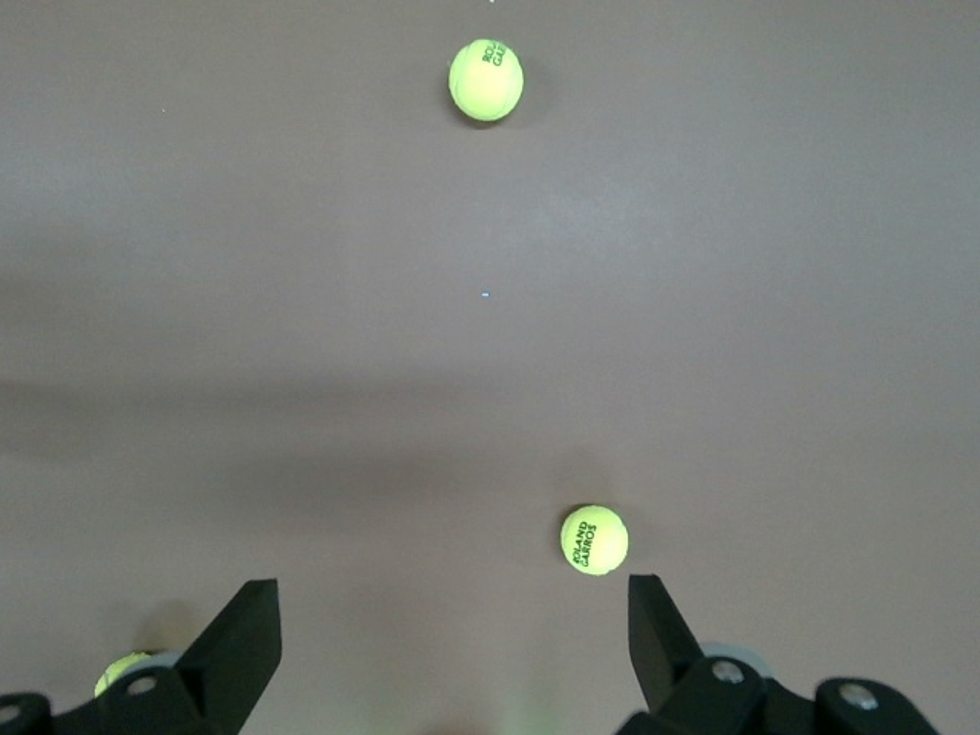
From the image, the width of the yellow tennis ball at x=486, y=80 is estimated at 3 in.
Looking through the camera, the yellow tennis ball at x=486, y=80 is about 21 in away.
